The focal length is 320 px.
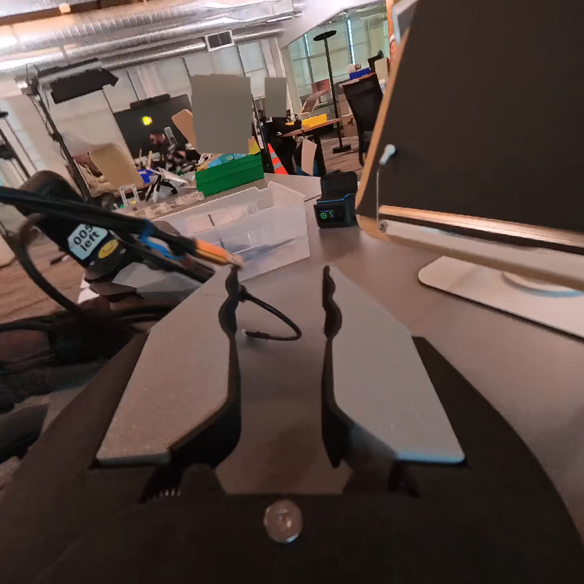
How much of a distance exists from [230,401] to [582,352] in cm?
30.7

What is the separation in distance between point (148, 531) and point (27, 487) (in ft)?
0.088

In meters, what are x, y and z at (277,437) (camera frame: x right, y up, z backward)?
(-0.012, -0.118, -0.255)

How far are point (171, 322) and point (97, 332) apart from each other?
340 mm

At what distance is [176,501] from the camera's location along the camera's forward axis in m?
0.050

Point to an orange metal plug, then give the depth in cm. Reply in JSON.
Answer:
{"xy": [213, 249], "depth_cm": 21.9}

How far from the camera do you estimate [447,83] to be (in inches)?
12.16

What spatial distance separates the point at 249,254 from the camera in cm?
51.2

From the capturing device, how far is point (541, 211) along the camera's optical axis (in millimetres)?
237

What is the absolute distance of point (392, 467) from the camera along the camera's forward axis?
0.063m

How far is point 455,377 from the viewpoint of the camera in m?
0.081

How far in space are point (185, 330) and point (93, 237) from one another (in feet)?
0.953

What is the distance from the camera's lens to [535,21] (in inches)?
10.03

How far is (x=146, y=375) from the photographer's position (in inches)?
3.06

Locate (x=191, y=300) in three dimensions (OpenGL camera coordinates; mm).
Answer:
(-34, -3, -106)
